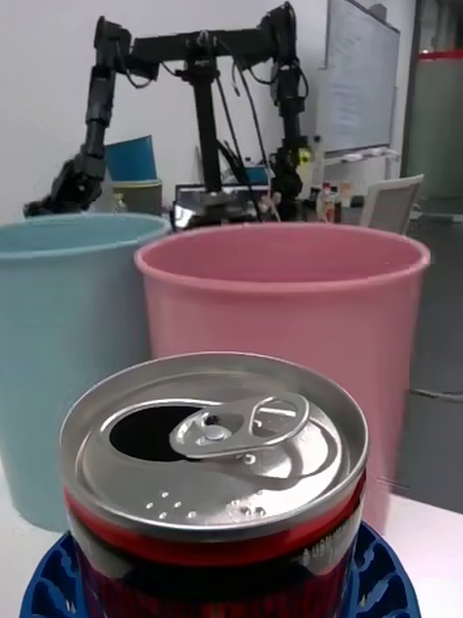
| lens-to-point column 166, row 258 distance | 331 mm. |
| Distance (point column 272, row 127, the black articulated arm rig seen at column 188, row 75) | 2448 mm. |
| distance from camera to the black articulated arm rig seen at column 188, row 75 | 874 mm. |
